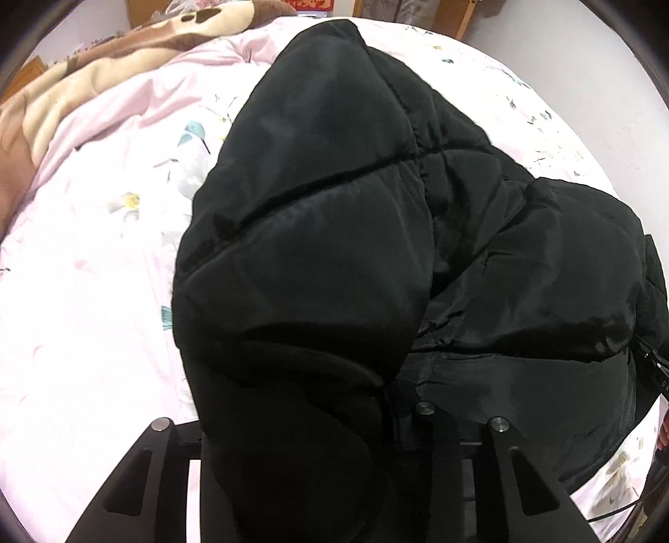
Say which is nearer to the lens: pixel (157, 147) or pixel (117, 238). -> pixel (117, 238)
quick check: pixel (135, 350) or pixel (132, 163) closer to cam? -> pixel (135, 350)
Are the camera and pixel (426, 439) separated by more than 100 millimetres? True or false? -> False
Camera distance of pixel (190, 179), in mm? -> 187
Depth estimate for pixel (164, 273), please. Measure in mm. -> 163
